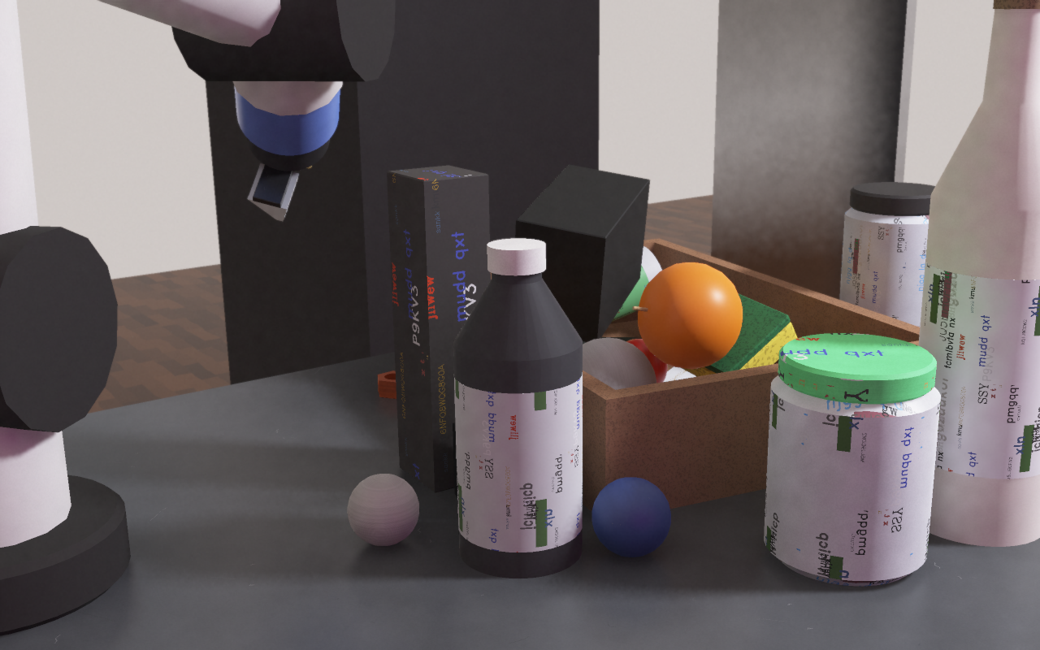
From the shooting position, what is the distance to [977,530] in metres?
0.64

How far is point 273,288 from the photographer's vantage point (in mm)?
2237

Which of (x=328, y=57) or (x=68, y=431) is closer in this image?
(x=328, y=57)

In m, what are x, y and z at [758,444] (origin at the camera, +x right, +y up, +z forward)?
(0.144, -0.073, 0.713)

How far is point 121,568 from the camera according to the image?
2.020 ft

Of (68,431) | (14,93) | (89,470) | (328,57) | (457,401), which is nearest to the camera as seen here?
(14,93)

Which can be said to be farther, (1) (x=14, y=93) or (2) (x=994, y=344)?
(2) (x=994, y=344)

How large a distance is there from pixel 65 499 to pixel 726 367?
416 millimetres

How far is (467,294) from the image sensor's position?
0.70 meters

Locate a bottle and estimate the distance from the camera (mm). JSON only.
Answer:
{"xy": [518, 422], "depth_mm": 592}

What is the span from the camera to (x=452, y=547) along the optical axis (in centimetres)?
65.2

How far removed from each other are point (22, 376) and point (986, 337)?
0.48m

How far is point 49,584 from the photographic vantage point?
571mm

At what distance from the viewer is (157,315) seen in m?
4.52

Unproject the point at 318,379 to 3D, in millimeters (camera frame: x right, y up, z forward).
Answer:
(-161, -44, 943)

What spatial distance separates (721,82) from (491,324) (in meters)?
2.44

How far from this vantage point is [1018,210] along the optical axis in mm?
595

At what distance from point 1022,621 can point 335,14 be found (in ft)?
1.60
